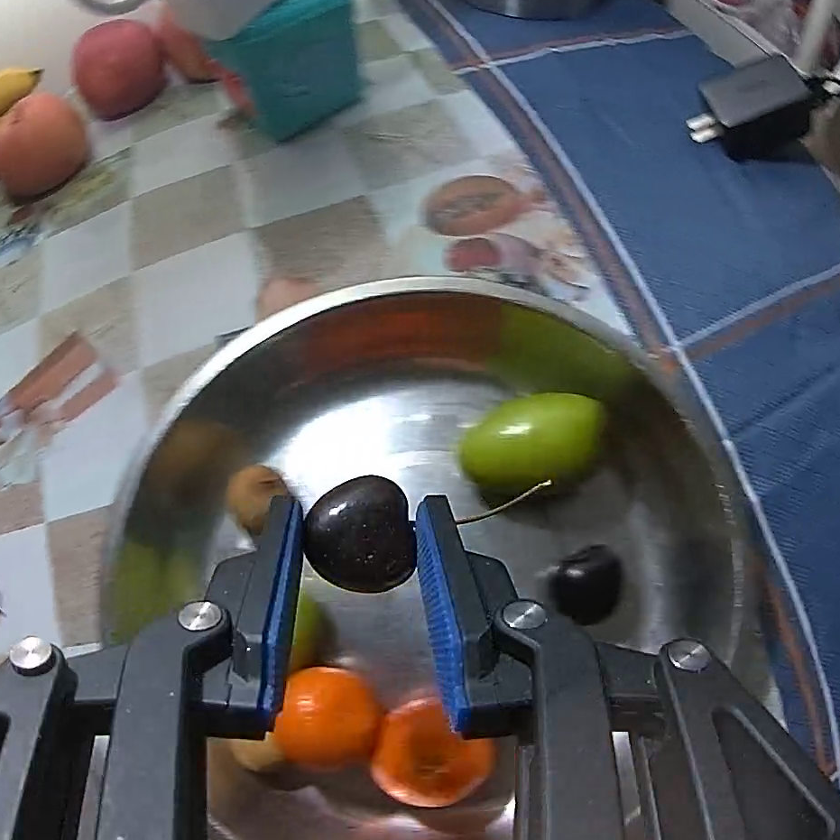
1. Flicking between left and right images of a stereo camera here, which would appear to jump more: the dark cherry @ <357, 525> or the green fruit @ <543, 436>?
The dark cherry.
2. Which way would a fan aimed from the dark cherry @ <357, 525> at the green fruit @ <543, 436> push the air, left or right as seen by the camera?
Right.
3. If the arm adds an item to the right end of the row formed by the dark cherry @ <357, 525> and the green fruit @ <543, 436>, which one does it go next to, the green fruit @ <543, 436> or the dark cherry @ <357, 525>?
The green fruit.
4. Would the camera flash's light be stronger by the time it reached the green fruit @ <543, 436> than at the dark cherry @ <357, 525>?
No.
